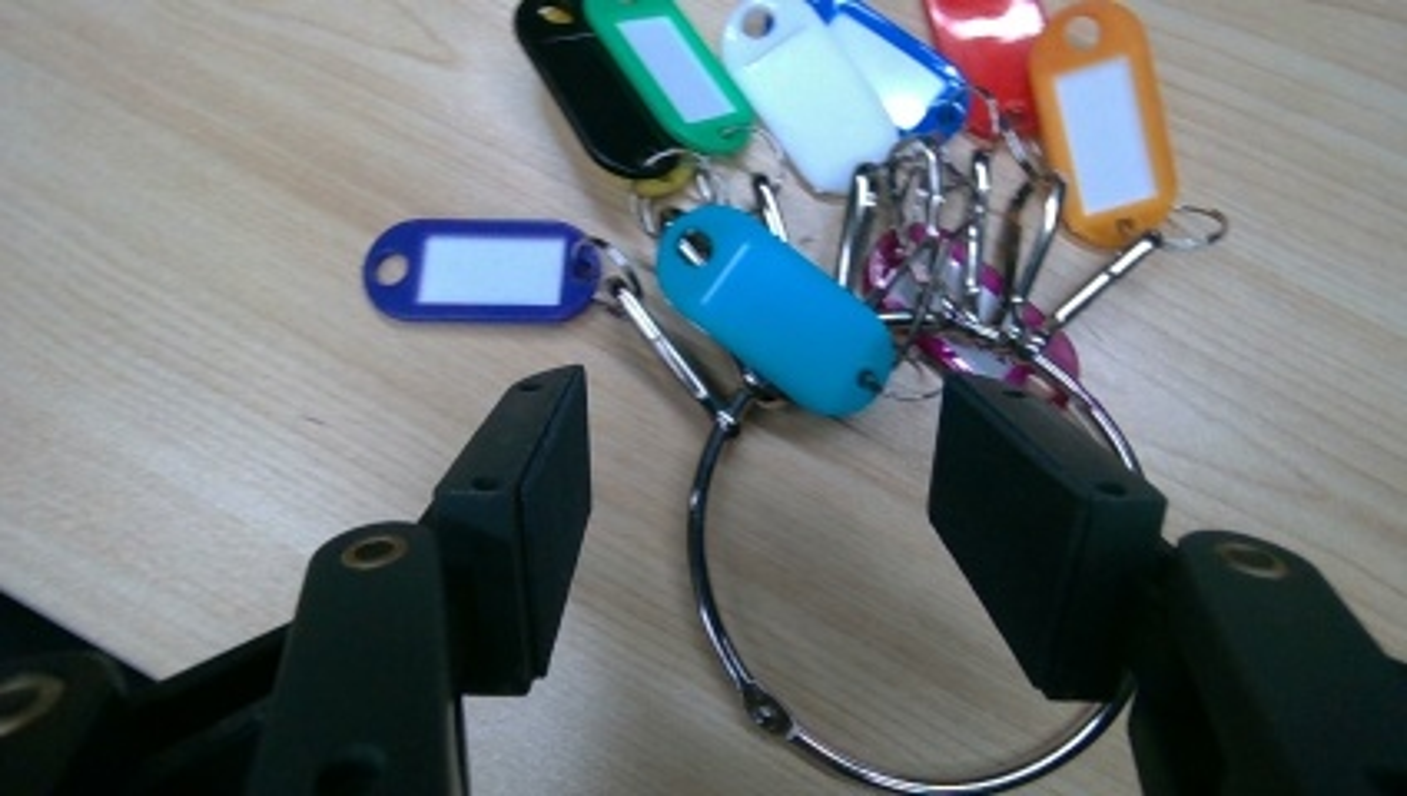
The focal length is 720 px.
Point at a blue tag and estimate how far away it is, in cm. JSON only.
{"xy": [741, 283], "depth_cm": 12.7}
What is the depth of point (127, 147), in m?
0.151
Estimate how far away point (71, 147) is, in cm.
15.1
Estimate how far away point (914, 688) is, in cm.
13.2
